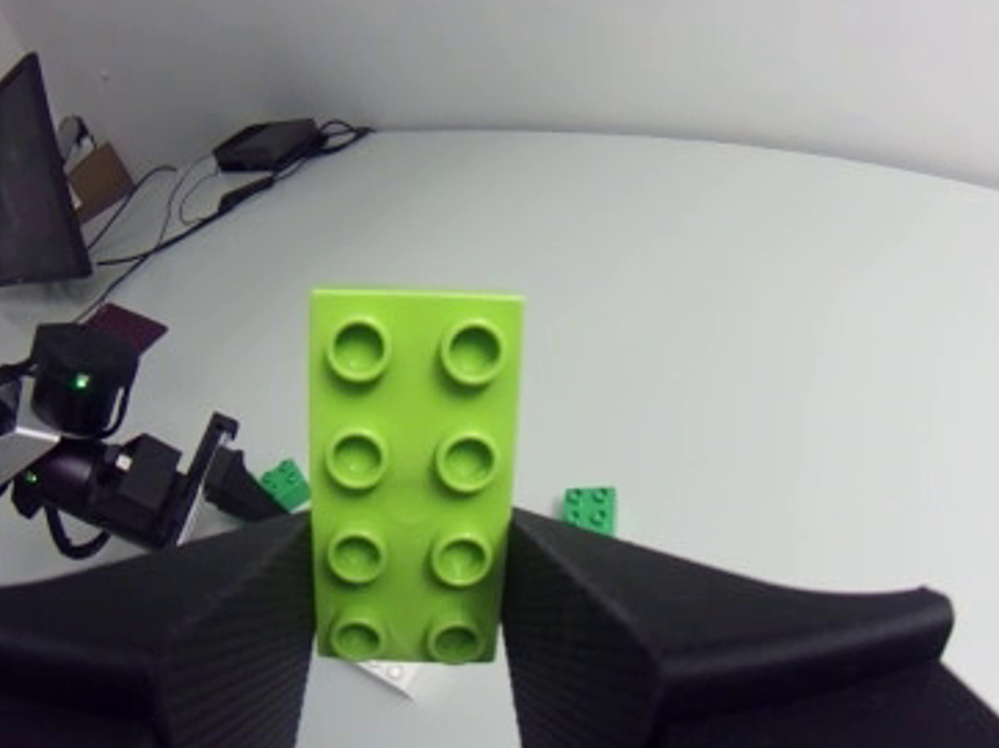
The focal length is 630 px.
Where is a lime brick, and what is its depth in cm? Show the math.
Location: (418, 478)
Opposite edges: (310, 476), (511, 476)
Apparent span = 511 - 310 = 201 px
Physical span ≈ 3.2 cm
Distance = focal length · physical span / apparent span = 630 · 3.2 / 201 = 10.0 cm
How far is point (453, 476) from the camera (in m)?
0.095
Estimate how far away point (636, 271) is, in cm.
53.4
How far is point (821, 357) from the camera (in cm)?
38.9
